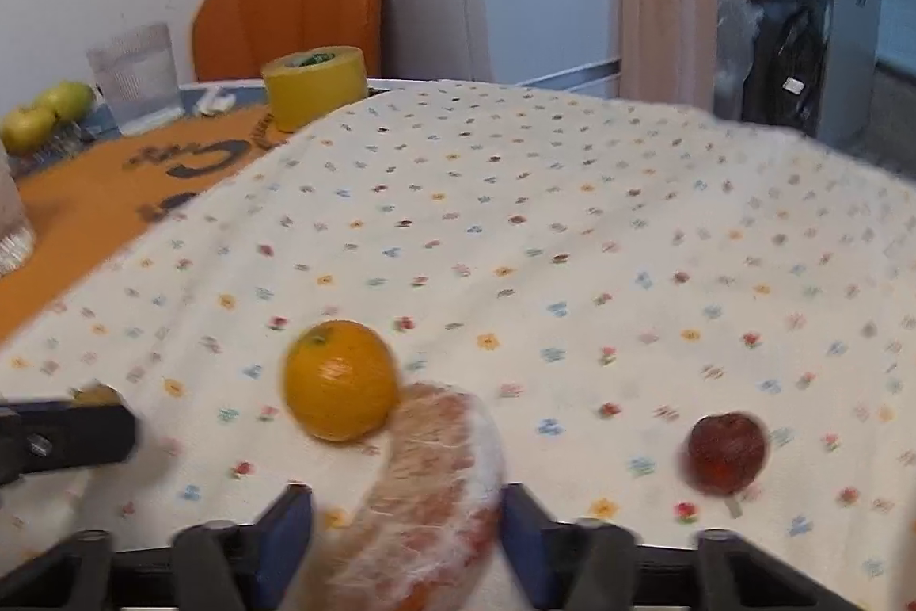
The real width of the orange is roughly 4 centimetres.
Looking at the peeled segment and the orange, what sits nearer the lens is the peeled segment.
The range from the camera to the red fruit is 15 centimetres.
